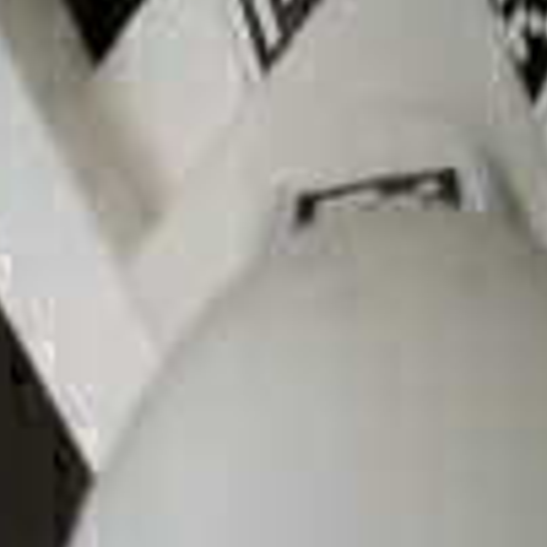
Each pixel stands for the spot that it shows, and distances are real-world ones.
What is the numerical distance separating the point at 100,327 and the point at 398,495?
0.402 feet

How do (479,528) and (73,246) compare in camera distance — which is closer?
(479,528)

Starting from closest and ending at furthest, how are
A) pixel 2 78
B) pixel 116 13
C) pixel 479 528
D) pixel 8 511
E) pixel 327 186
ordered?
pixel 479 528 → pixel 327 186 → pixel 2 78 → pixel 116 13 → pixel 8 511

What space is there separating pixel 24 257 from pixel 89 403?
19 mm

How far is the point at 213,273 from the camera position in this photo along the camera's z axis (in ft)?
0.42

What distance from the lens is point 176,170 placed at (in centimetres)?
17.8

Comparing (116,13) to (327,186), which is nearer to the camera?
(327,186)

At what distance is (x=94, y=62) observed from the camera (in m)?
0.19

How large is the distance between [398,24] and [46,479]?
125 mm

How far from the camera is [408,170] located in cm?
11.4

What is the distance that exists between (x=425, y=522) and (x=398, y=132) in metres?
0.07

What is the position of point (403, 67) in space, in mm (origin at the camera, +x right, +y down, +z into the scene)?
(18, -16, 118)

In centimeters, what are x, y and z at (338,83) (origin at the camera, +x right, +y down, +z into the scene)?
(0.9, -1.5, 11.9)

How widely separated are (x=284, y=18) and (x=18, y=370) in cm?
8.4

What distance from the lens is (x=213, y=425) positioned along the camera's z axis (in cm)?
5.5

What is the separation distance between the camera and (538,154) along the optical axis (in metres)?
0.12

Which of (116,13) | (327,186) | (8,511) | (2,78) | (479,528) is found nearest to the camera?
(479,528)

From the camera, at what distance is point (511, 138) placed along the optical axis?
0.387ft

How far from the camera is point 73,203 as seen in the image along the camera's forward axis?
0.16 m

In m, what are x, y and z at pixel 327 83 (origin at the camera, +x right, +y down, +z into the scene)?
(0.008, -0.015, 0.120)

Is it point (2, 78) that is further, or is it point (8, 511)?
point (8, 511)

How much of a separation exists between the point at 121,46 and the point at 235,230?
0.06 m

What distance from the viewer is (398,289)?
53mm
